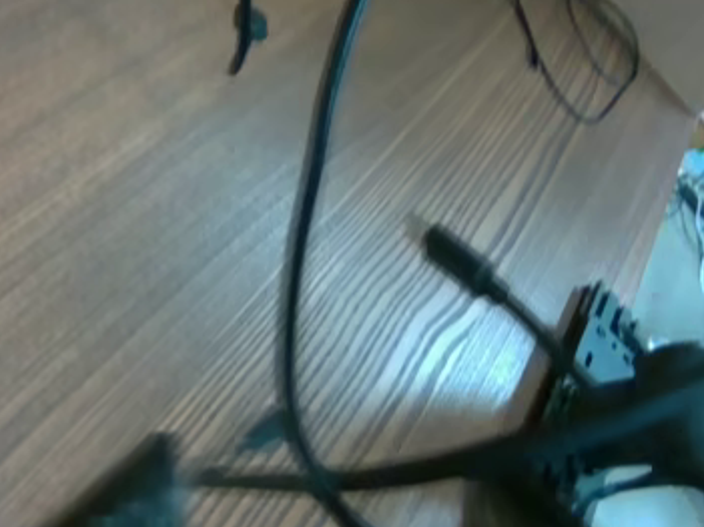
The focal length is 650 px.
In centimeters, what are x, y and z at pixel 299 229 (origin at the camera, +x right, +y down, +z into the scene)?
(-3.8, -2.5, 46.7)

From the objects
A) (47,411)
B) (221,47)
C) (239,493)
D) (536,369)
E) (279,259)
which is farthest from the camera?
(536,369)

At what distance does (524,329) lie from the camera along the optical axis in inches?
21.94

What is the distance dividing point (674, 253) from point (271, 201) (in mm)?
2195

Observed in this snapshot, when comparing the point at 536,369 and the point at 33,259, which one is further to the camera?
the point at 536,369

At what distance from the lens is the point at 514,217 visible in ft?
1.964

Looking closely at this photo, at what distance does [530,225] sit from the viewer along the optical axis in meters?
0.607

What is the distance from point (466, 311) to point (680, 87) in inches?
20.84

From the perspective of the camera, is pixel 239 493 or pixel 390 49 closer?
pixel 239 493

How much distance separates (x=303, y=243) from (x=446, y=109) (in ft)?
0.716

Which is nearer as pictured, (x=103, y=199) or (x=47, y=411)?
(x=47, y=411)

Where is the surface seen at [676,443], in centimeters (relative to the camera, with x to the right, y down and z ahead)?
(20.3, 11.3, 41.4)

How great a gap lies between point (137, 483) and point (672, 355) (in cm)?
42.0

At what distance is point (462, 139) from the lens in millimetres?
593

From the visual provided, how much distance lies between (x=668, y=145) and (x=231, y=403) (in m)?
0.649

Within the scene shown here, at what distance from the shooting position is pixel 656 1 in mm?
790

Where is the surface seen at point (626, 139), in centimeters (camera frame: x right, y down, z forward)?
(31.5, -14.3, 75.0)

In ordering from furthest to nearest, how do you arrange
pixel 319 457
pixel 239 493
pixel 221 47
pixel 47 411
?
pixel 221 47 > pixel 319 457 > pixel 239 493 > pixel 47 411

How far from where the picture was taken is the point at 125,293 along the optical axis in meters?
0.386

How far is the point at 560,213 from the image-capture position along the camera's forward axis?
63.7cm

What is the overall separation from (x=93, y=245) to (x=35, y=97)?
0.102m

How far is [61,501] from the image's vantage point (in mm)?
334

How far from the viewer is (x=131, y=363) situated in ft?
1.230
